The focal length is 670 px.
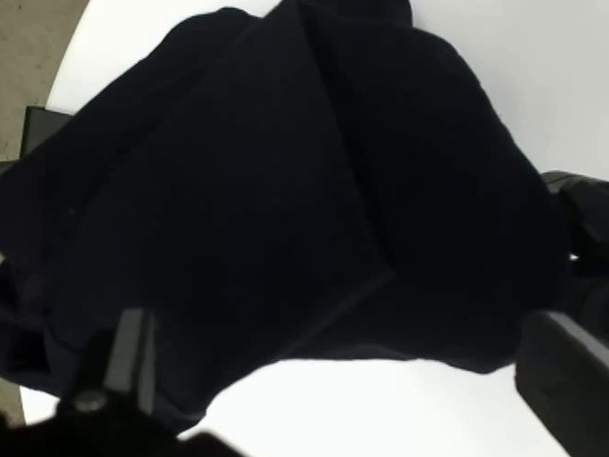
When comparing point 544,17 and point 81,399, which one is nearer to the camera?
point 81,399

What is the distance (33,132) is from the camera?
1.540ft

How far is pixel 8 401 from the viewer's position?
1366 millimetres

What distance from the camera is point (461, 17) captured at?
0.430 m

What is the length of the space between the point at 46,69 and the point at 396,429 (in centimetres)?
104.9

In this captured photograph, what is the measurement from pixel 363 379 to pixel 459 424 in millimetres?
69

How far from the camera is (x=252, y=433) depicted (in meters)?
0.484

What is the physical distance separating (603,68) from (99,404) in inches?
15.64

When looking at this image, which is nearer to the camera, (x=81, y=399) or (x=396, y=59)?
(x=81, y=399)

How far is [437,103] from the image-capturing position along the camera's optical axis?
0.679ft

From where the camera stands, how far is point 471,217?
201 millimetres

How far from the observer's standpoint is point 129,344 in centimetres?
13.2

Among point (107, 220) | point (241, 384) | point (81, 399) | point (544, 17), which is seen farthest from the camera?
point (241, 384)

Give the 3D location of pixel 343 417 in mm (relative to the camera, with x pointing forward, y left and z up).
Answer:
(474, -27, -133)

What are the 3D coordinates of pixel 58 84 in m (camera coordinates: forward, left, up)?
(0.472, 0.178, 0.105)

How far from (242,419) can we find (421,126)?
0.336 meters

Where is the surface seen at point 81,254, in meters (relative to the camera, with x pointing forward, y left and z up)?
(0.200, 0.069, -0.008)

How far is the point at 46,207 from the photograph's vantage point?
8.15 inches

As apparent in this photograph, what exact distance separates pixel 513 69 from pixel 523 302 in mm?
264

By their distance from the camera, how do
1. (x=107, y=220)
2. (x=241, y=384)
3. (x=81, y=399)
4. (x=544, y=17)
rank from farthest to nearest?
(x=241, y=384)
(x=544, y=17)
(x=107, y=220)
(x=81, y=399)

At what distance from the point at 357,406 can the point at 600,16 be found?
0.927ft

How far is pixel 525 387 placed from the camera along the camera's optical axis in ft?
0.550

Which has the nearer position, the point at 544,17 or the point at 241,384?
the point at 544,17
